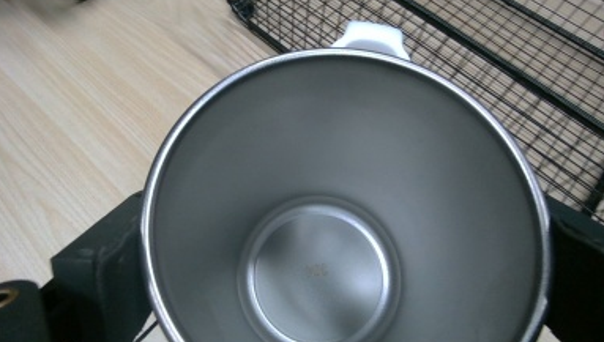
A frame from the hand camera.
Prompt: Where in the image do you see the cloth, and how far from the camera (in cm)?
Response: This photo doesn't show any cloth.

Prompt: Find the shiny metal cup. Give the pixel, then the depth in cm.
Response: <341, 215>, 11.1 cm

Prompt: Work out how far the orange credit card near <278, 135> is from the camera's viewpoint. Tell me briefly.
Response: The camera can't see the orange credit card from here.

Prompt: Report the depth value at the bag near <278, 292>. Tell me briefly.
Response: I can't see the bag here.

